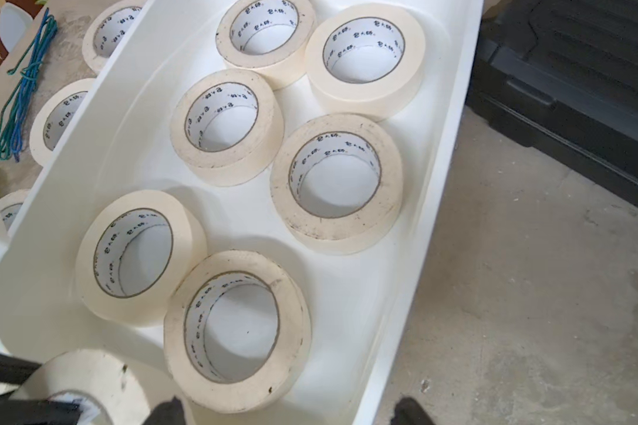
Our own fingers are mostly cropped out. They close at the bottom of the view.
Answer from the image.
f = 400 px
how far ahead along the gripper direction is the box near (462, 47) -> 25.8 centimetres
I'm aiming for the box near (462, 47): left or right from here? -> right
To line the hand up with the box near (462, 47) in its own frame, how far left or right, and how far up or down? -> right: 13.5 centimetres, then up: 4.8 centimetres
